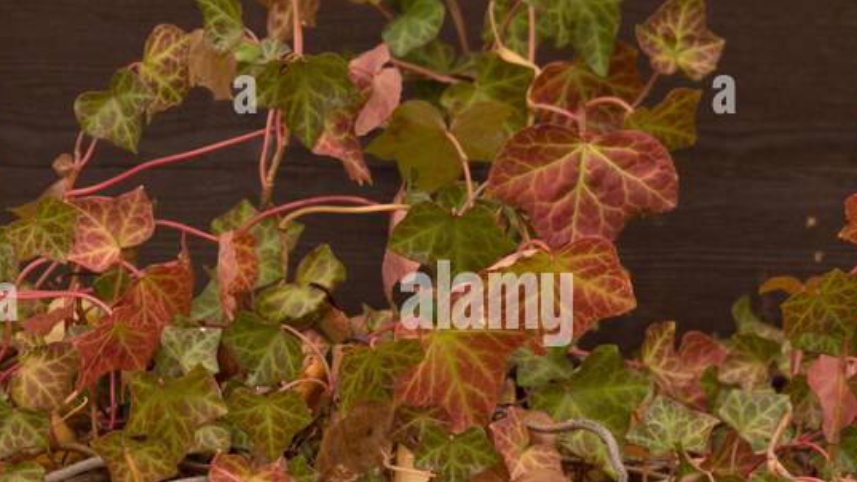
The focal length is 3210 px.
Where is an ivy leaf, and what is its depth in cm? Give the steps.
Location: (583, 181)
Edge pixels: (487, 179), (679, 182)
Size in the image = √((679 - 487)² + (182 - 179)²) = 192 px
Physical size ≈ 7.0 cm
Distance = focal length × physical size / size in the image = 3210 × 7.0 / 192 = 117.0 cm
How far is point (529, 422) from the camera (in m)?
1.187
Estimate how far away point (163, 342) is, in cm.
120.6
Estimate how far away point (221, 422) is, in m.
1.181
